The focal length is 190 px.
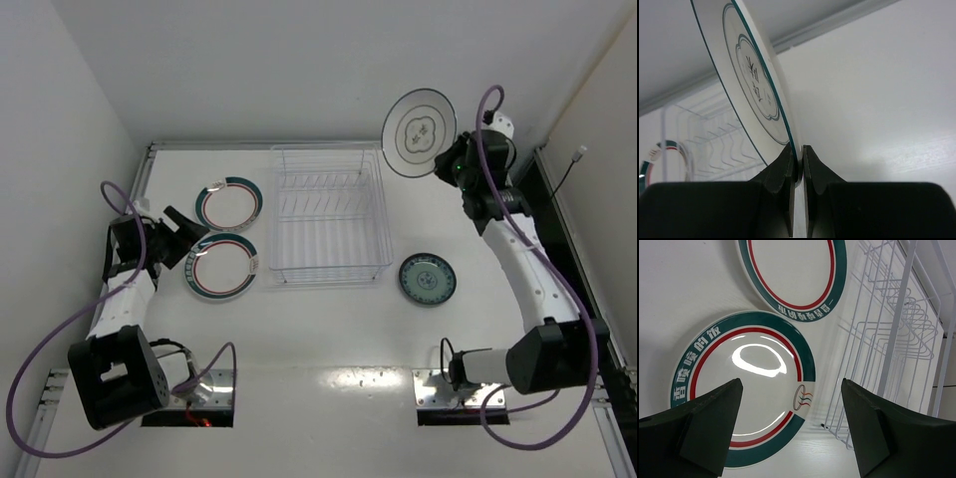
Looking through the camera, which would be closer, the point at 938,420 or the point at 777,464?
the point at 938,420

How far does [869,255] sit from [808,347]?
0.28 metres

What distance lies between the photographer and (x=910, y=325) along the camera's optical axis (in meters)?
0.59

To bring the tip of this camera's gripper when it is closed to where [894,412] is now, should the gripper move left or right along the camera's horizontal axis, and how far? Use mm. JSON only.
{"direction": "right", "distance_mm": 47}

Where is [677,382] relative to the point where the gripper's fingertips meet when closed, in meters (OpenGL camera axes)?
(-0.112, -0.004, -0.037)

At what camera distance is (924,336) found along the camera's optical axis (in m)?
0.68

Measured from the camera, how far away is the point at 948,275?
44.0cm

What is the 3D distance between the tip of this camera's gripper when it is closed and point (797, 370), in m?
0.15

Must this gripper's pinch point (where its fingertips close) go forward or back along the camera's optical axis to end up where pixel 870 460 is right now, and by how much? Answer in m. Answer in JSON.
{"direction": "back", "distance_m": 0.055}

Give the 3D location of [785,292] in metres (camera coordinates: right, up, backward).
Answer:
(-0.021, 0.096, -0.277)

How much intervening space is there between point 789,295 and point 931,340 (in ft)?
2.26

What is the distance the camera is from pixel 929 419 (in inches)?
2.81

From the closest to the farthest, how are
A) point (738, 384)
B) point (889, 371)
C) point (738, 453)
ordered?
point (738, 384) → point (738, 453) → point (889, 371)

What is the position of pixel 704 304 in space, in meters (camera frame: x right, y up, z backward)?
(-0.105, 0.060, -0.213)

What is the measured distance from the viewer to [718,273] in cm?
21.9

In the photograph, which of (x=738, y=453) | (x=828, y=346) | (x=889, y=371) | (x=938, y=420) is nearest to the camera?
(x=938, y=420)

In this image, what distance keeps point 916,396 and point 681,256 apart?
2.531ft

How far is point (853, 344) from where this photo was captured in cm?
38.1

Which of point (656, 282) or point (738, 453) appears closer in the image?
point (656, 282)

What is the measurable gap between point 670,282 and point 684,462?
0.603 feet

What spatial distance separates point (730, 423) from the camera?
0.412ft

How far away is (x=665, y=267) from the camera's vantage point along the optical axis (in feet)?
0.62

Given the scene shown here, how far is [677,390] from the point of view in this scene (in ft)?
0.62

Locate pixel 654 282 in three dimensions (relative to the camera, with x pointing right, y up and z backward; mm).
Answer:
(-139, 73, -183)

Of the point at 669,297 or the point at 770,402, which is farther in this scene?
the point at 770,402

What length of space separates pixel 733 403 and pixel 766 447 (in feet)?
0.55

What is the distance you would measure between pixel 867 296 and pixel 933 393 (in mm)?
818
